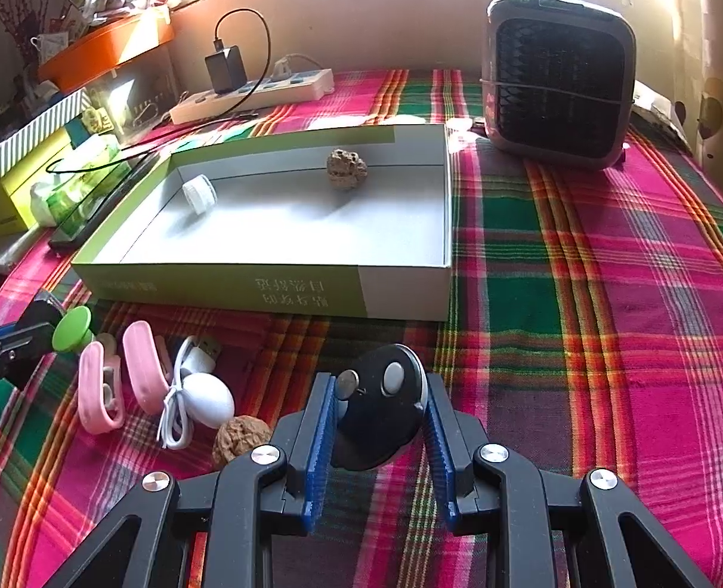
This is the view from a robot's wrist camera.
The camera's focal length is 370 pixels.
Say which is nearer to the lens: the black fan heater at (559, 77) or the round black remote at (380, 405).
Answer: round black remote
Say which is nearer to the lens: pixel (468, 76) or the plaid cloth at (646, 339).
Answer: plaid cloth at (646, 339)
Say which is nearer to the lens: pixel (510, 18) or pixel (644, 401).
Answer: pixel (644, 401)
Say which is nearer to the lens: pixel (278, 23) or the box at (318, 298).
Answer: box at (318, 298)
